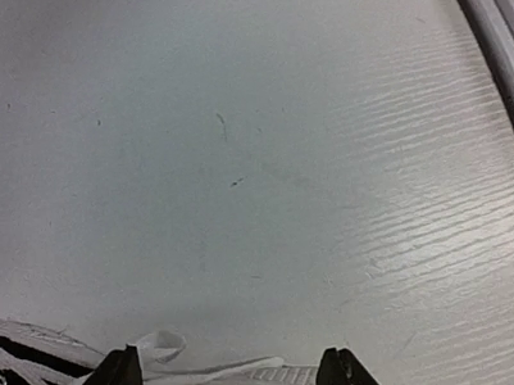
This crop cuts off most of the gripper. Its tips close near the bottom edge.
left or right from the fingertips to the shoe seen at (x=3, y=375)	left
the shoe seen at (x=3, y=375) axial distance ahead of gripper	37 mm
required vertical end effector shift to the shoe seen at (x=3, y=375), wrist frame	down 74 mm
